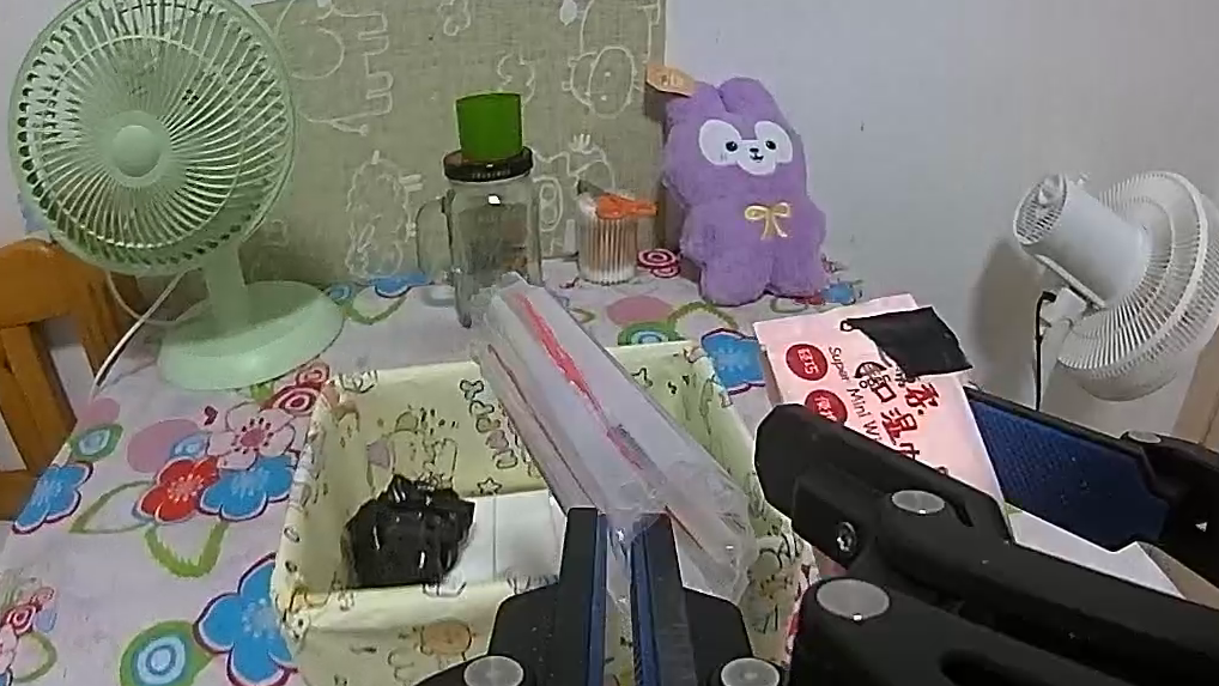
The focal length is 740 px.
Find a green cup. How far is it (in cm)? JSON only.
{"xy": [489, 125], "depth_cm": 54.5}
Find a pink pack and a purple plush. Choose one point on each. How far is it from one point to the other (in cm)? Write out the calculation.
Pink pack: at (866, 388), depth: about 13.4 cm
Purple plush: at (752, 196), depth: about 62.4 cm
Difference in the image plane: about 15.2 cm
Depth difference = 62.4 - 13.4 = 49.0 cm
Total distance = sqrt(difference in the image plane^2 + depth difference^2) = sqrt(15.2^2 + 49.0^2) = 51.3 cm
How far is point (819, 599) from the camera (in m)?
0.07
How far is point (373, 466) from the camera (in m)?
0.37
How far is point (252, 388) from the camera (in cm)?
53.0
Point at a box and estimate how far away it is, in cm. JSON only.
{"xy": [315, 568], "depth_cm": 26.3}
